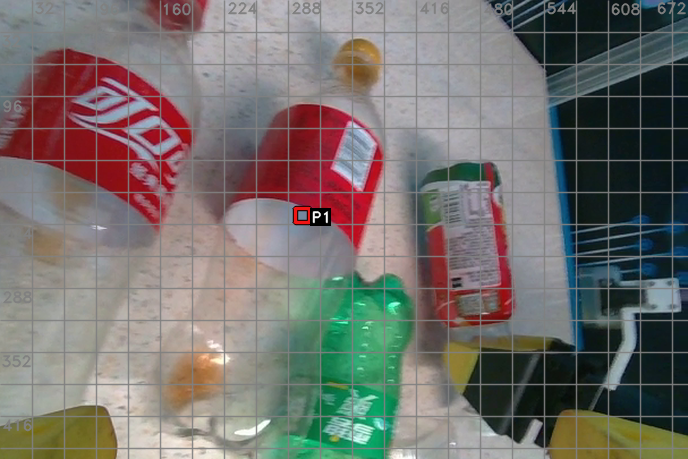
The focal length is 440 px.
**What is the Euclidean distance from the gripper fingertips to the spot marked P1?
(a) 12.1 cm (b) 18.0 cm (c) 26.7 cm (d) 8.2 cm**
(a)

